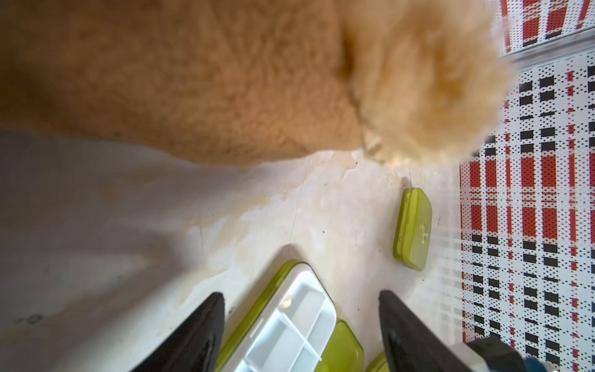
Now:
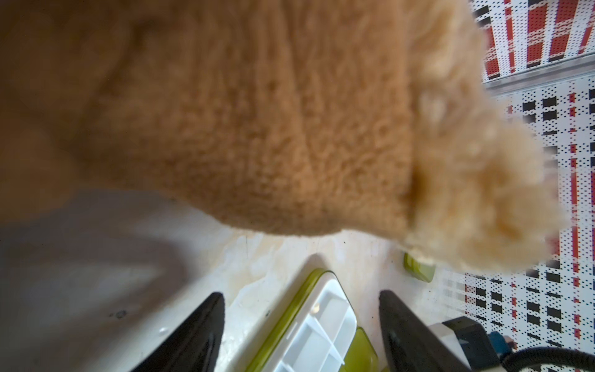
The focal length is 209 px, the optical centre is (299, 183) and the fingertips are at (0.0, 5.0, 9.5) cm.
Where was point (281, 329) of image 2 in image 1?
[246, 327]
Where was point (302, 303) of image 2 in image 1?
[269, 298]
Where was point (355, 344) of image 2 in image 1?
[335, 339]
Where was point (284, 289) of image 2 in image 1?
[250, 284]
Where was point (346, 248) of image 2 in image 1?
[325, 238]
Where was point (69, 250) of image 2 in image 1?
out of view
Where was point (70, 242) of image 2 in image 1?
out of view
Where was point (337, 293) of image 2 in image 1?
[313, 285]
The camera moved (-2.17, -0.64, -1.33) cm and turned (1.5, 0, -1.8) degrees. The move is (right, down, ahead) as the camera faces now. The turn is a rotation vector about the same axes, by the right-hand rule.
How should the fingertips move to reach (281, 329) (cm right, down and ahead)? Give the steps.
Match in image 1: (246, 327)
Lens distortion: small
With the camera's turn undone = (246, 327) rotated by (-1.5, 0, 1.8) degrees = (240, 333)
Parallax in x = 240 - 281 = -41 px
Pixels from centre = 240 - 299 = -59 px
Depth = (focal length * move right - pixels from centre * move ahead) / parallax = (209 * (-2.17) - (-59) * (-1.33)) / (-41) = (-453.53 - 78.47) / (-41) = -532 / (-41) = 13.0 cm
Right of the camera: about -1.1 cm
Down from the camera: about 8.5 cm
Offset = (right, down, depth) - fingertips = (-1.1, 8.5, 13.0) - (0.0, 5.0, 9.5) = (-1.1, 3.5, 3.5) cm
Between the fingers? no
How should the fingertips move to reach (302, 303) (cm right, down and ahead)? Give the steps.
Match in image 1: (269, 298)
Lens distortion: small
With the camera's turn undone = (269, 298) rotated by (-1.5, 0, 1.8) degrees = (265, 304)
Parallax in x = 265 - 302 = -37 px
Pixels from centre = 265 - 299 = -34 px
Depth = (focal length * move right - pixels from centre * move ahead) / parallax = (209 * (-2.17) - (-34) * (-1.33)) / (-37) = (-453.53 - 45.22) / (-37) = -498.75 / (-37) = 13.5 cm
Right of the camera: about 0.2 cm
Down from the camera: about 7.3 cm
Offset = (right, down, depth) - fingertips = (0.2, 7.3, 13.5) - (0.0, 5.0, 9.5) = (0.2, 2.3, 4.0) cm
Between the fingers? no
